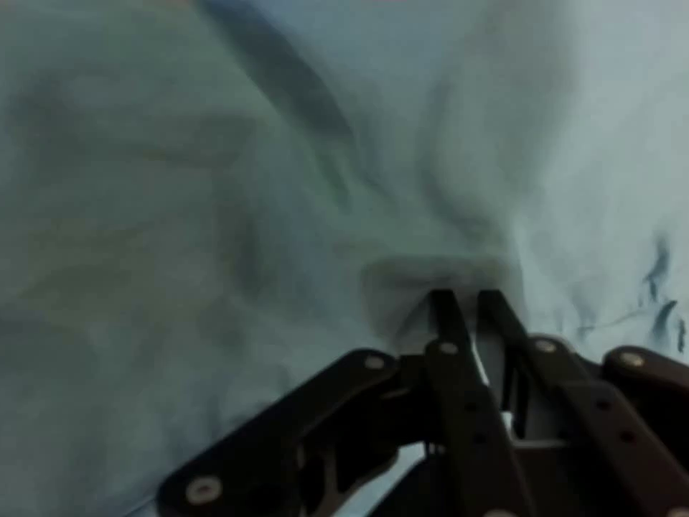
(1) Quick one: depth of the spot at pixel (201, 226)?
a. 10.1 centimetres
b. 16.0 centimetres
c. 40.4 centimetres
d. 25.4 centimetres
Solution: b
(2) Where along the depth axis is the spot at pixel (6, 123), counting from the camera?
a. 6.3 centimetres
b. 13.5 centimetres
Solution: b
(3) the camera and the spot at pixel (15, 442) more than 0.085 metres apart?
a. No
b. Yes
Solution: b
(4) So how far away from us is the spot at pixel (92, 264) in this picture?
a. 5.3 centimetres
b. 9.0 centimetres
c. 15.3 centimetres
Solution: c
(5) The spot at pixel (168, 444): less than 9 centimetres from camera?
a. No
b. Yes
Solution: a
